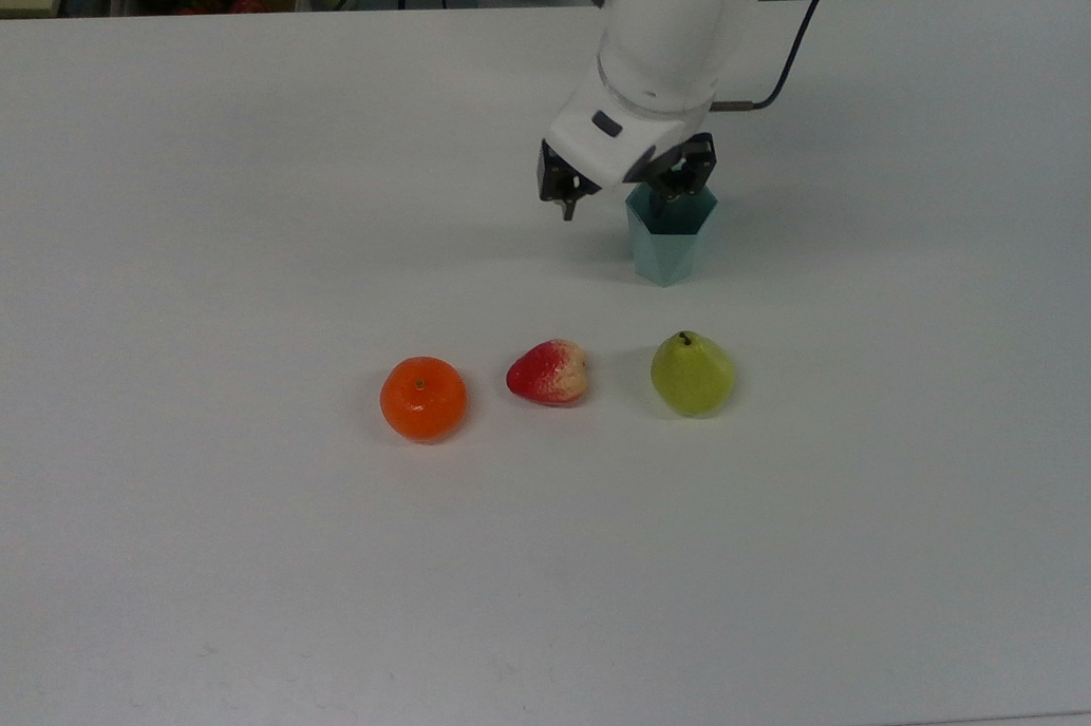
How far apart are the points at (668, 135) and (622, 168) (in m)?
0.042
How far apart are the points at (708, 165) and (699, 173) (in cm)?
1.7
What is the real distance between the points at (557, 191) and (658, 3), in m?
0.260
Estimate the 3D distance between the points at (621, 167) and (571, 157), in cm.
3.6
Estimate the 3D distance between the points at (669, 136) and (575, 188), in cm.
15.5
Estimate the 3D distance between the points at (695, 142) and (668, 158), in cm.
6.7
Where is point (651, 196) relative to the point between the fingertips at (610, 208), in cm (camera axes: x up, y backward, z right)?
1.1, -0.1, 3.6
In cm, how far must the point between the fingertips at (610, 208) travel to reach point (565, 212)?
4.5
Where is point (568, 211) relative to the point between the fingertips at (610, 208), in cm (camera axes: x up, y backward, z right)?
-0.7, 2.7, -3.7
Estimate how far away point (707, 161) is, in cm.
76.4
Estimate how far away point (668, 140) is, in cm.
65.4
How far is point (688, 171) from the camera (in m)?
0.812
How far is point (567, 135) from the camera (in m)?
0.637
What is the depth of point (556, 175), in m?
0.757
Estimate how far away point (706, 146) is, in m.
0.766
